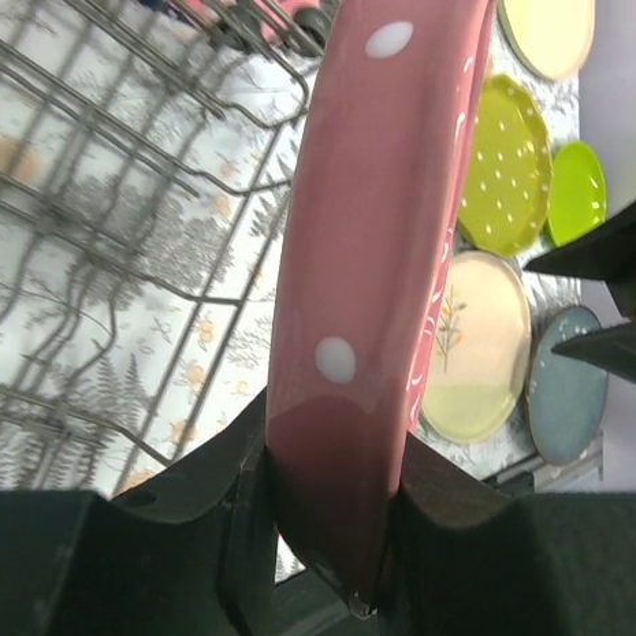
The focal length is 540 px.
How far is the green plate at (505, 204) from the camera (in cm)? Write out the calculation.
Actual span ≈ 18.7 cm
Edges: (495, 253), (525, 91)
Span in the image = √((525 - 495)² + (253 - 91)²) = 165 px
Distance from the camera = focal length × actual span / span in the image = 540 × 18.7 / 165 = 61.2 cm
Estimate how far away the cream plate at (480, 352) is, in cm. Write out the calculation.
Actual span ≈ 21.2 cm
Edges: (464, 441), (498, 259)
Span in the image = √((498 - 464)² + (441 - 259)²) = 185 px
Distance from the camera = focal length × actual span / span in the image = 540 × 21.2 / 185 = 61.9 cm
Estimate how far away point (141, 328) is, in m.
0.377
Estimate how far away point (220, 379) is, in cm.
41.9
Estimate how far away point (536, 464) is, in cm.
70.6
